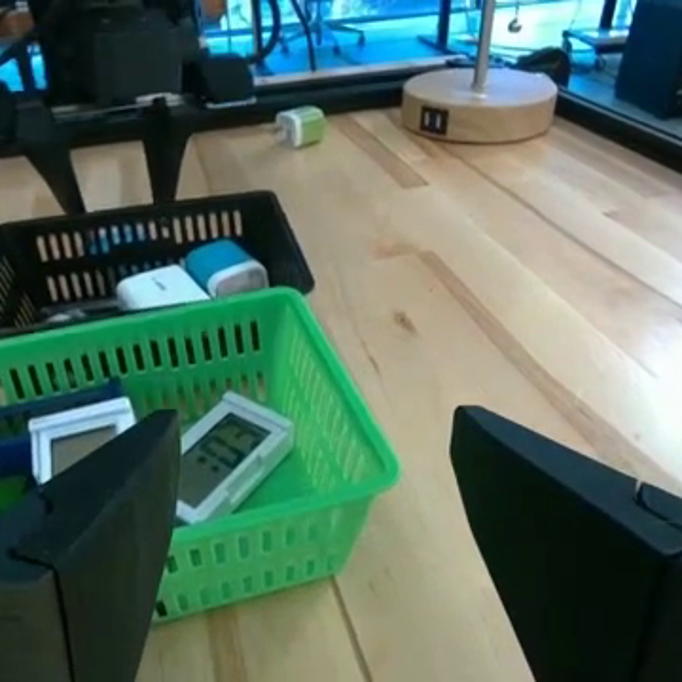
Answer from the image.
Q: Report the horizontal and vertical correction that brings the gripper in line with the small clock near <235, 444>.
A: 26 millimetres to the left, 71 millimetres down
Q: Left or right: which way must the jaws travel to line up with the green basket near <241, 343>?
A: left
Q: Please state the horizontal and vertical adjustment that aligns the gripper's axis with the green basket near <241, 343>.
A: 24 millimetres to the left, 40 millimetres down
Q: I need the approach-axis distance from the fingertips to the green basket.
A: 152 millimetres
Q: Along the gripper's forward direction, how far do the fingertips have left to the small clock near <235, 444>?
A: 120 millimetres
